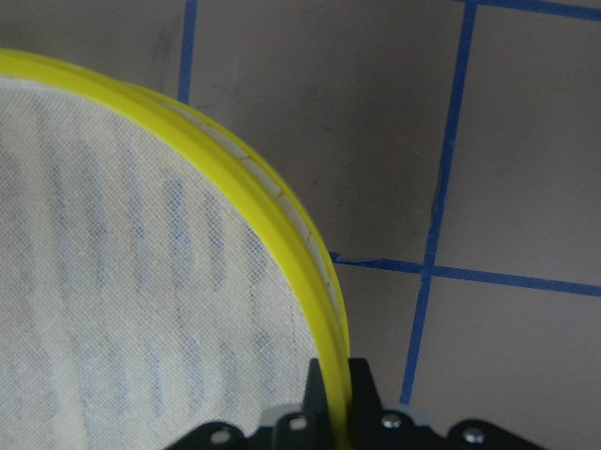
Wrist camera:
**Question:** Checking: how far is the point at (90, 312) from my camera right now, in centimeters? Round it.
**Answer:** I'd say 16 cm.

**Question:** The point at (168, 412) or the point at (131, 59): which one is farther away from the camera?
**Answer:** The point at (131, 59).

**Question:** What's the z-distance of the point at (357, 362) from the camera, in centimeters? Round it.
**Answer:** Approximately 15 cm.

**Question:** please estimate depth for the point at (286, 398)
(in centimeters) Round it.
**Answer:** 16 cm or so.

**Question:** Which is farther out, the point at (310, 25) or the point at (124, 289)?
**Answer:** The point at (310, 25) is more distant.

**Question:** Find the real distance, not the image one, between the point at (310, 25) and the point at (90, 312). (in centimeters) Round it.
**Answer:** That's roughly 30 cm.

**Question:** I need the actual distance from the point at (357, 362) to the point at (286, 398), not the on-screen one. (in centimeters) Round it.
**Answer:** Estimated: 3 cm.

